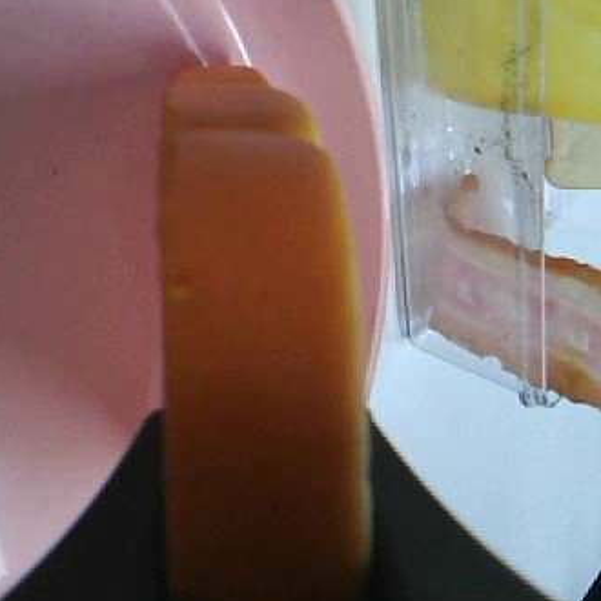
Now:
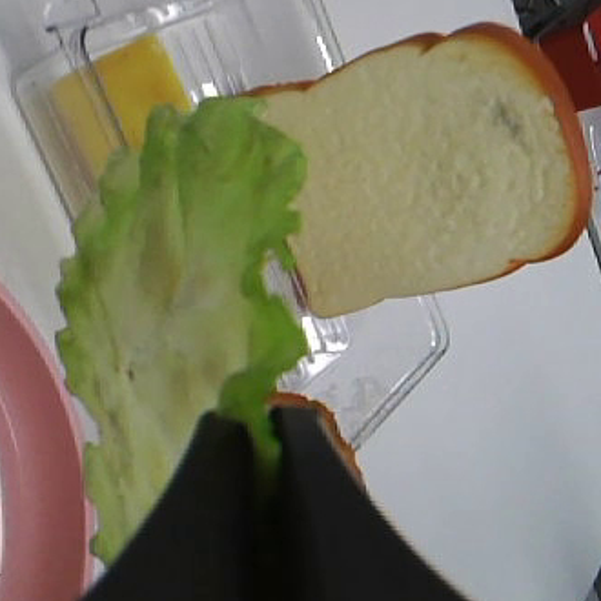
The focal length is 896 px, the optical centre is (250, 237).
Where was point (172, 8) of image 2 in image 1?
out of view
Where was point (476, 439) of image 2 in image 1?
out of view
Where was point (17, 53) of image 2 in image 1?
out of view
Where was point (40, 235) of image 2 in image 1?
[345, 5]
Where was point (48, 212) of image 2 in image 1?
out of view
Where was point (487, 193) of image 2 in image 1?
out of view
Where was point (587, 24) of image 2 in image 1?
out of view
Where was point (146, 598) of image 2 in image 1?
on the gripper
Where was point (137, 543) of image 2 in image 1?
on the gripper
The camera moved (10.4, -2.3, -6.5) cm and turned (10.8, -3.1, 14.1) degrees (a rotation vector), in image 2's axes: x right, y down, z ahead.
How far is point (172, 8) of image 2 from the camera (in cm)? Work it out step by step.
In image 1: out of view, so can't triangulate
Depth by eye ~ 38.1 cm
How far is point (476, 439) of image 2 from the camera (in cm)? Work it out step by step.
In image 1: out of view, so can't triangulate
Depth by eye ~ 51.2 cm
